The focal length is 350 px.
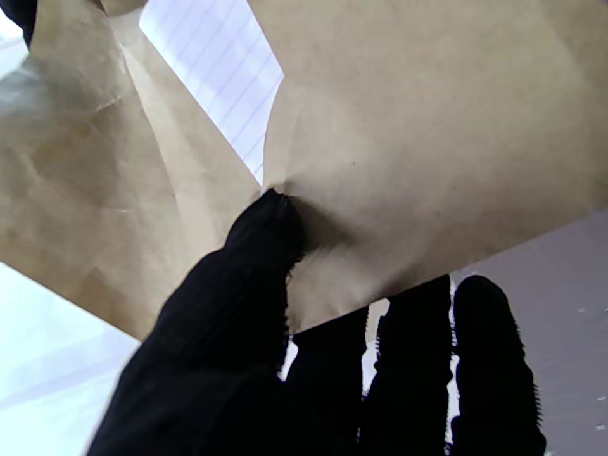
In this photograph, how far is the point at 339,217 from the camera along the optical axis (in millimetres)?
123

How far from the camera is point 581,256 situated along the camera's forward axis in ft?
0.856

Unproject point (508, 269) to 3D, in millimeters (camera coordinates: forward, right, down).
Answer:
(360, 219, 44)

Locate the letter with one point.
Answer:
(223,82)

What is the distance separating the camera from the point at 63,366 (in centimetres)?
49.0

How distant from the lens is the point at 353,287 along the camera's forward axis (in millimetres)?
121

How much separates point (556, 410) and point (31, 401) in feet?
2.133

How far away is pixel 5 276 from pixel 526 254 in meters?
0.743

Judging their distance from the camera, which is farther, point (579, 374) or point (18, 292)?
point (18, 292)

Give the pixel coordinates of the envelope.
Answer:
(432, 127)

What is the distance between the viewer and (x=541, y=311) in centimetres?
32.9

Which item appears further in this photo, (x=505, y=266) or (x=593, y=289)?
(x=505, y=266)

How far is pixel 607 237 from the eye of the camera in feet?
0.765

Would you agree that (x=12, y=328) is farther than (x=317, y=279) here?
Yes

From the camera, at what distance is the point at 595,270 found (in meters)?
0.252

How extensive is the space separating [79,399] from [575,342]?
0.577 meters

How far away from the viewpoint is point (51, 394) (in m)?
0.471

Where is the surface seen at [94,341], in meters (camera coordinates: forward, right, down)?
(0.501, -0.298, 0.162)

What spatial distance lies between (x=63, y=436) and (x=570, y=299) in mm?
590
